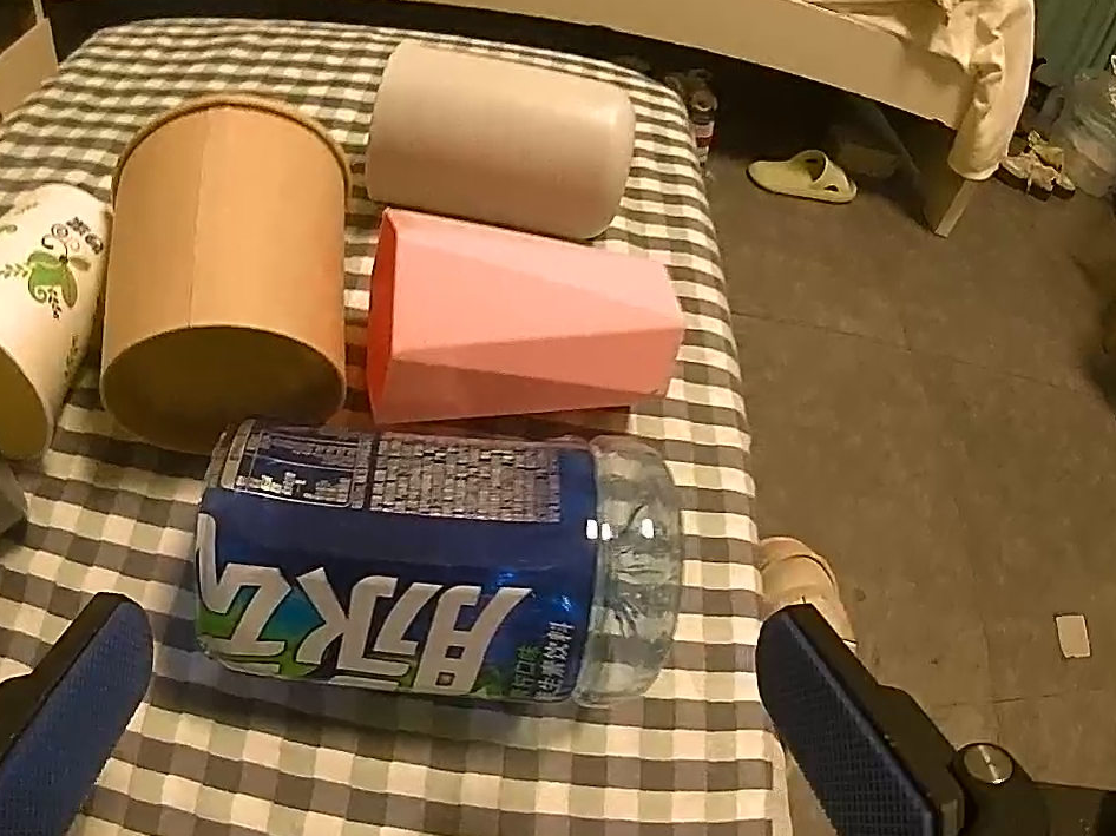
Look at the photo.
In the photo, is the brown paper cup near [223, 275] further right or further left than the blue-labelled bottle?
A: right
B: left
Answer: B: left
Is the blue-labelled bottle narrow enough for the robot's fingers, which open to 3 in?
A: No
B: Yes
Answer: B: Yes
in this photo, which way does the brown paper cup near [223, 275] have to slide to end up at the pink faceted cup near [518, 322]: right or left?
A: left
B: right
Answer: B: right
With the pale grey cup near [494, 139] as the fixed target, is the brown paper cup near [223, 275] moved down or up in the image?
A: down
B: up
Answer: B: up
